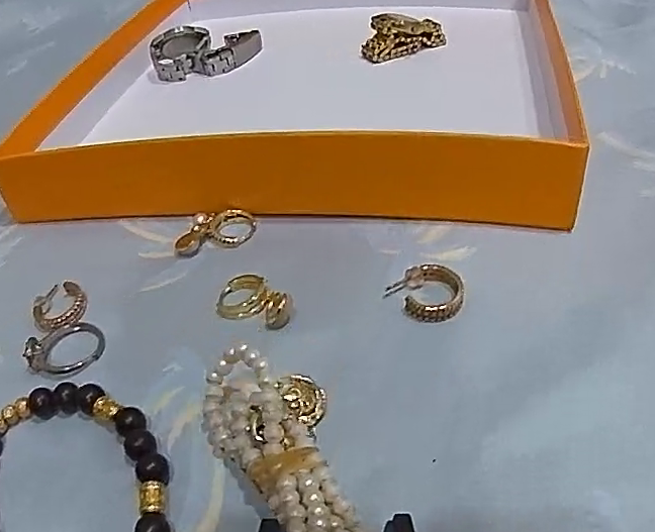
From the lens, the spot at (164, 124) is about 27.0 cm away.
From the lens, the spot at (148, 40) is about 32.4 cm away.
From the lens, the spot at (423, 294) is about 17.3 cm away.
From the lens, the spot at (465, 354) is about 15.5 cm away.
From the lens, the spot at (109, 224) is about 21.9 cm away.
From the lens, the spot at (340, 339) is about 16.4 cm away.
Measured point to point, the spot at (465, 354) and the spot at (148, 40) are 26.2 cm apart.
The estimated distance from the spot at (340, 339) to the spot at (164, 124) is 15.5 cm.
